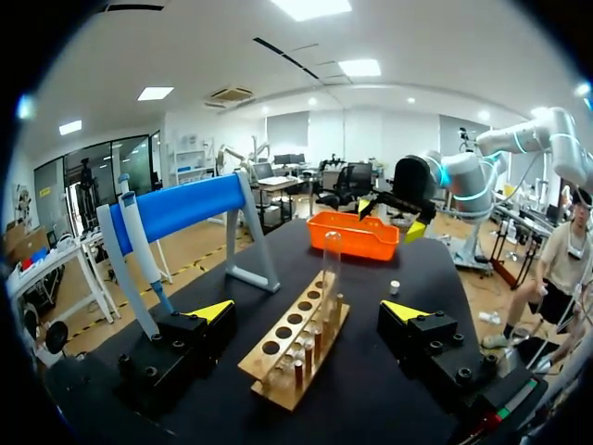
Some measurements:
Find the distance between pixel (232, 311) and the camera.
Maybe 101 mm.
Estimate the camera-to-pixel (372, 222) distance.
671 mm from the camera.
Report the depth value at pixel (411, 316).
Depth: 80 mm.
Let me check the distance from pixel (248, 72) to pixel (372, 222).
I'd say 3308 mm.
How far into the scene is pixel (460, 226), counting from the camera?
I'd say 3004 mm.
